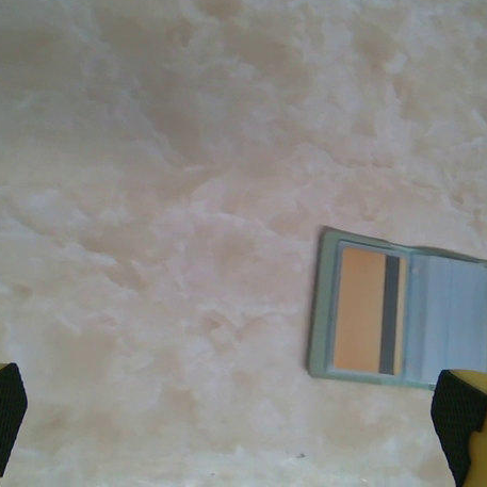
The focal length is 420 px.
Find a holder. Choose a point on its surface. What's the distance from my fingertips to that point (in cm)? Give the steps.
Where the fingertips would meet: at (228, 387), depth ≈ 9.4 cm
Holder: at (461, 317), depth ≈ 31.8 cm
Ahead = object depth - fingertip depth = 31.8 - 9.4 = 22.4 cm
Right of the fingertips ≈ 18.0 cm
Down from the fingertips ≈ 2.9 cm
Distance = √(ahead² + right² + down²) = √(22.4² + 18.0² + 2.9²) = 28.9 cm
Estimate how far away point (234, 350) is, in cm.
28.4
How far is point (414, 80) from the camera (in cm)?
34.8
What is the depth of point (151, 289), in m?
0.277
